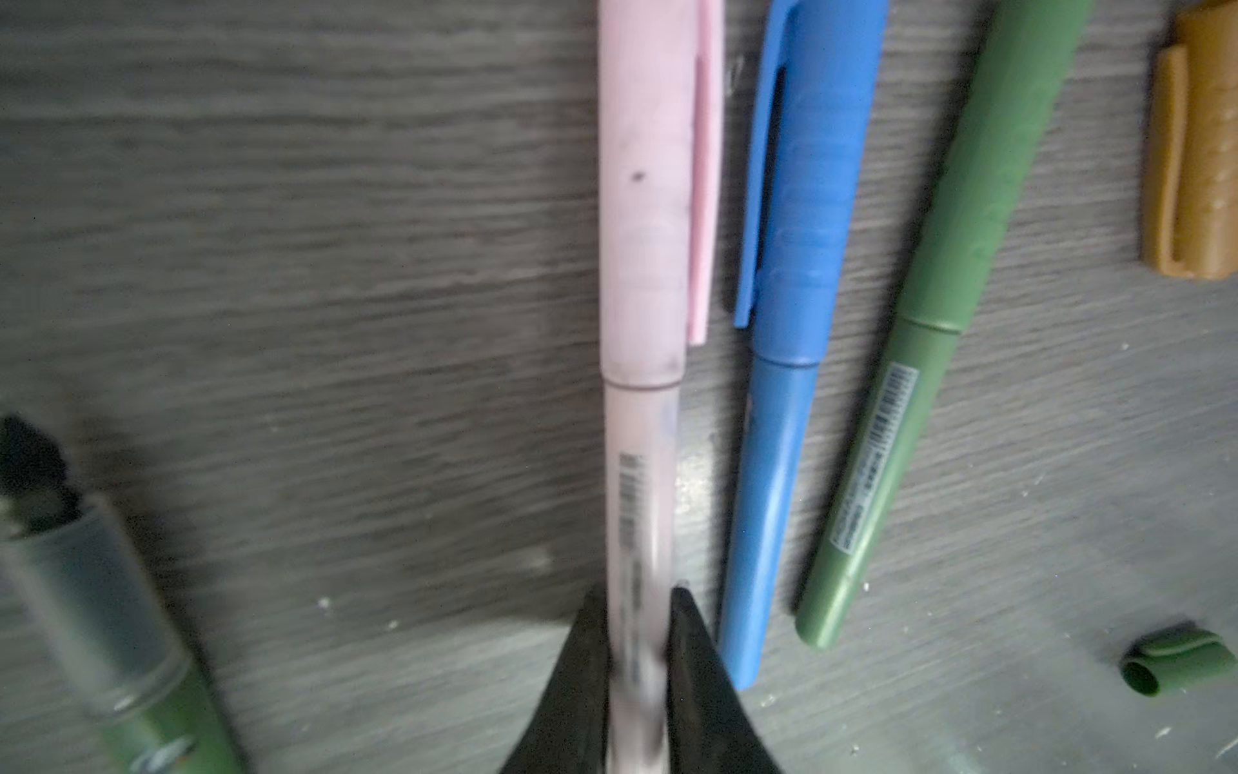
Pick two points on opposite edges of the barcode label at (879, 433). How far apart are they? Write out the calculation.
Physical span: about 4.3 cm
Opposite edges: (839, 549), (904, 365)
Apparent span = sqrt((904 - 839)^2 + (549 - 365)^2) = 195 px
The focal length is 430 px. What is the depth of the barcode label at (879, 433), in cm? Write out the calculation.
Depth = focal length * physical span / apparent span = 430 * 4.3 / 195 = 9.5 cm
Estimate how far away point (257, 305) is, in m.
0.062
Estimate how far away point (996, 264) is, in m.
0.098
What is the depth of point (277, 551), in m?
0.074
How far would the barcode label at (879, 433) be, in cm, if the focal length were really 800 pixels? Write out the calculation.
Depth = focal length * physical span / apparent span = 800 * 4.3 / 195 = 17.6 cm
